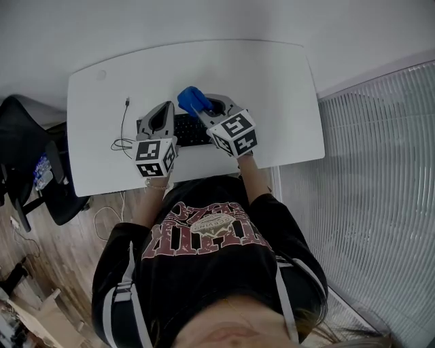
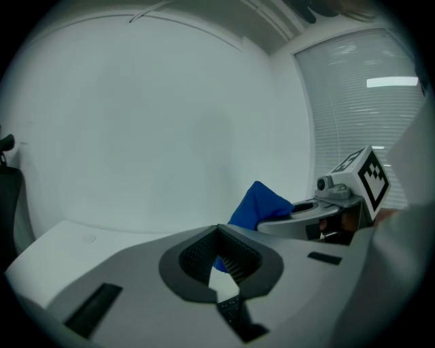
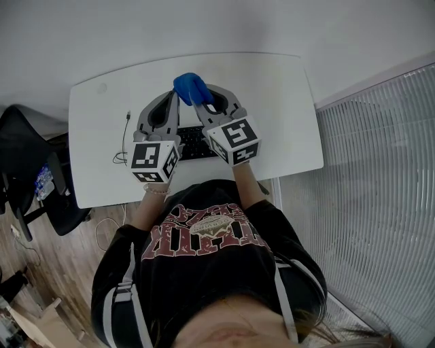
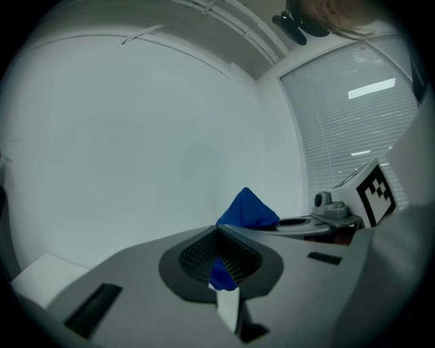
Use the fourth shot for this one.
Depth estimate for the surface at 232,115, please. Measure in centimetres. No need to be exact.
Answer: 61 centimetres, roughly.
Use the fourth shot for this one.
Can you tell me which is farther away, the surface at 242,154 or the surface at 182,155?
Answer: The more distant is the surface at 242,154.
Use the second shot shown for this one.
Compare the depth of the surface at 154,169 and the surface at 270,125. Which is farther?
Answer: Looks like the surface at 270,125.
